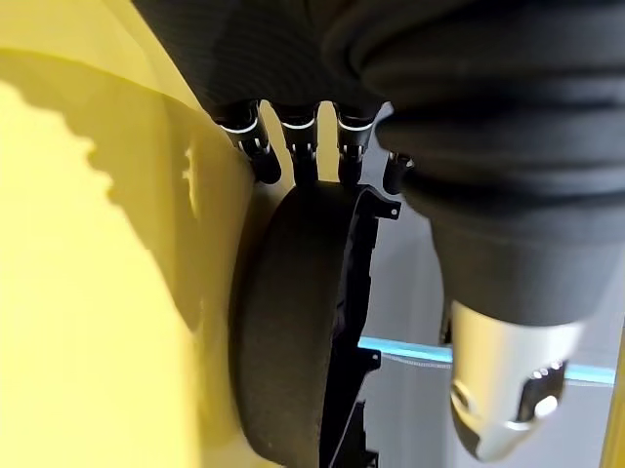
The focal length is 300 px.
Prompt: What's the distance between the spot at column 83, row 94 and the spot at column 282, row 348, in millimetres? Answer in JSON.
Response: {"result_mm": 128}

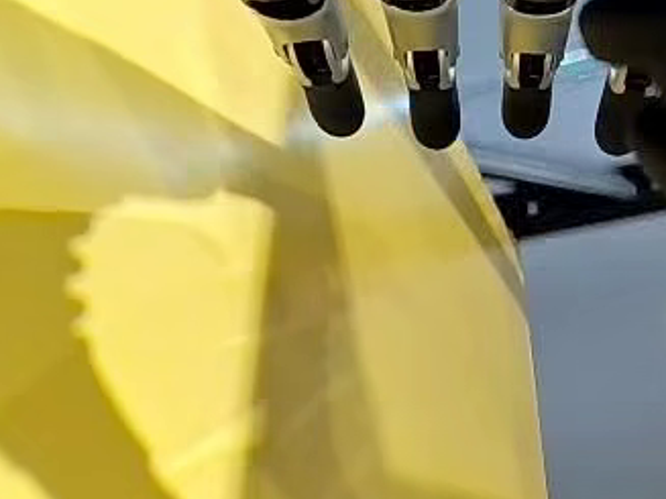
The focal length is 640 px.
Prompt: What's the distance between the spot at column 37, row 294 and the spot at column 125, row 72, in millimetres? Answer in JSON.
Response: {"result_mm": 52}

